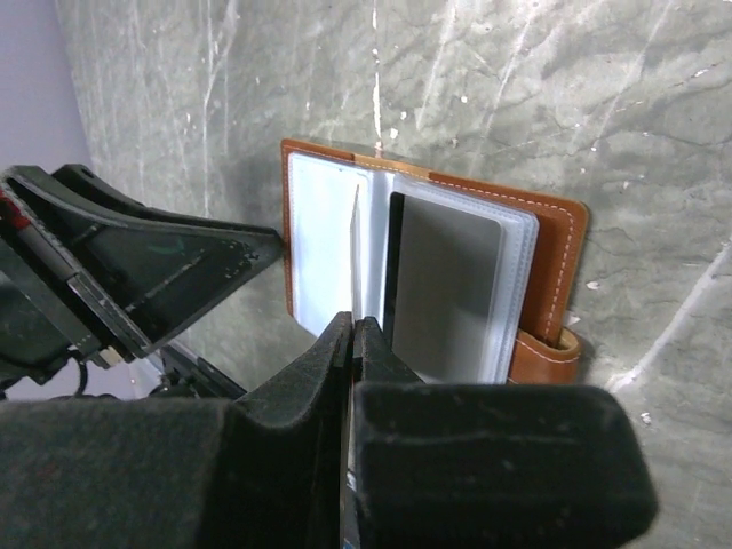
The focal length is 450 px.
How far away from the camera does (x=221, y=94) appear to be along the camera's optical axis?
0.907ft

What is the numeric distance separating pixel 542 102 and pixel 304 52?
123 mm

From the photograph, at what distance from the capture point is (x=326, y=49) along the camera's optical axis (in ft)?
0.653

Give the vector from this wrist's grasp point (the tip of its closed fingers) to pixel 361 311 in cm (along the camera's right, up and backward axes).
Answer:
(-0.3, -0.2, -5.8)

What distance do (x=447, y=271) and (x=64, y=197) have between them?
175 millimetres

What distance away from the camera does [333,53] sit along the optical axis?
0.644 feet

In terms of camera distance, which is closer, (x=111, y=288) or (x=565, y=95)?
(x=565, y=95)

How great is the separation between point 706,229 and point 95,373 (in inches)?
28.17

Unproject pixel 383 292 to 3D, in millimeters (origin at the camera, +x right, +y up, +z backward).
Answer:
(4, -9, -192)

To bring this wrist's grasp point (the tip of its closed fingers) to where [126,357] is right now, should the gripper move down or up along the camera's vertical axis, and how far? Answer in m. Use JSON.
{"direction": "down", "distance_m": 0.026}

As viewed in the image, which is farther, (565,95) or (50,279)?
(50,279)

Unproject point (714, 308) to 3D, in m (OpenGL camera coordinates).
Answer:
(0.089, -0.010, -0.117)

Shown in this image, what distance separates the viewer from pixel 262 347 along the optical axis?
12.61 inches

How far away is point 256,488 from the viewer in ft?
0.144

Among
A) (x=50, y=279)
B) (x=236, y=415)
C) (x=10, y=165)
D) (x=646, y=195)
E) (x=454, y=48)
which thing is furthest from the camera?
(x=10, y=165)

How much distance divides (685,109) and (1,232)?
0.253 metres

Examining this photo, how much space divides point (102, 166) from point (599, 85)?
0.548m

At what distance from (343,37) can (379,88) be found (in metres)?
0.030

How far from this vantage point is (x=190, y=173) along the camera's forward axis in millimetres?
338

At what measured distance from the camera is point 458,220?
151 mm

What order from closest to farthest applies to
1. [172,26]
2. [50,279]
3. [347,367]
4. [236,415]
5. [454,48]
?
[236,415]
[347,367]
[454,48]
[50,279]
[172,26]

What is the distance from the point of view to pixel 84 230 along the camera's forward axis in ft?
0.683

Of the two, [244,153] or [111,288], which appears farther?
[244,153]

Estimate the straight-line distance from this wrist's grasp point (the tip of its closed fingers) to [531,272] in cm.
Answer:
5.7

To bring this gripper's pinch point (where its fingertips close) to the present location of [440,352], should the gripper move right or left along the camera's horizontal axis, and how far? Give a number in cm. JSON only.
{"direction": "right", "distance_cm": 2.9}

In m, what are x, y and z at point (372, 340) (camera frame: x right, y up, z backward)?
(-0.001, -0.018, -0.119)

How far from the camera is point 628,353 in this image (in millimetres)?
136
